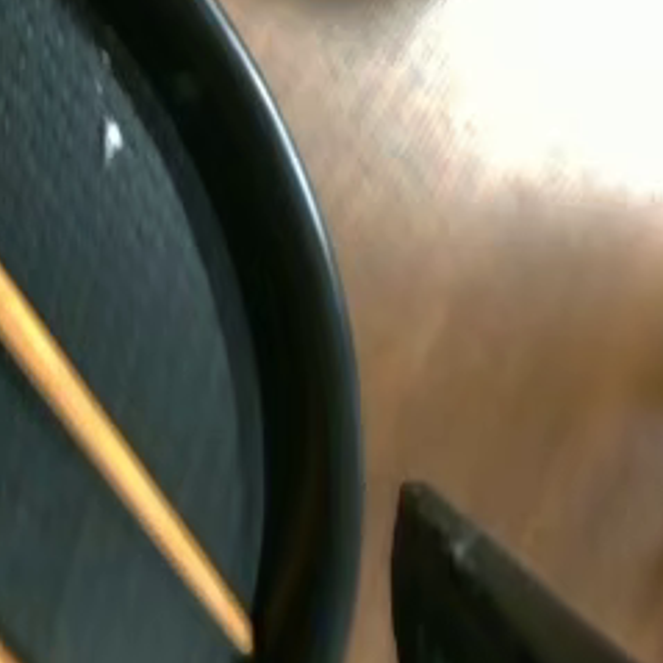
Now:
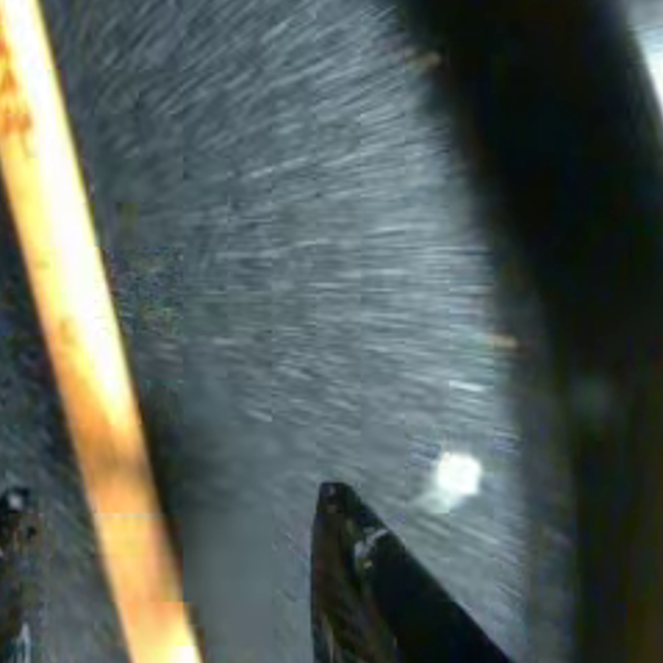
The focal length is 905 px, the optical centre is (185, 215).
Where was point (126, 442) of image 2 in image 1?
out of view
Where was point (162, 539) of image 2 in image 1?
out of view
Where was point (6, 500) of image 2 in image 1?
on the gripper
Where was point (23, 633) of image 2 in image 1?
on the gripper
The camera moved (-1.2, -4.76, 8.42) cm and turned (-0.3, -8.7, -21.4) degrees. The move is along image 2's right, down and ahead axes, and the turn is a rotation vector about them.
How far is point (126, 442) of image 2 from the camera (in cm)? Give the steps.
In image 1: out of view, so can't triangulate
Depth ≈ 10.2 cm
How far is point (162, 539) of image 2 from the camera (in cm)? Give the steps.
In image 1: out of view, so can't triangulate
Depth ≈ 10.5 cm
